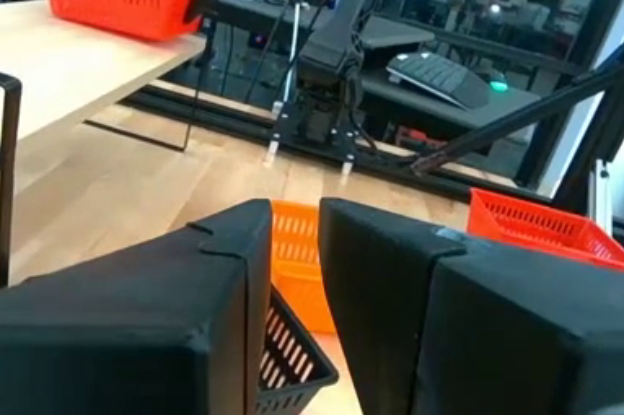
> How far must you still advance to be level with the black basket at 298,371?
1: 10.1 in 2: 4.8 in
2: 4.8 in
> What lateral correction lines the TCP up with the black basket at 298,371?
0.7 in to the right
> On the wrist camera, does the arm need to shift up or down to be pointed dead at the black basket at 298,371?
1: up 2: down
2: down
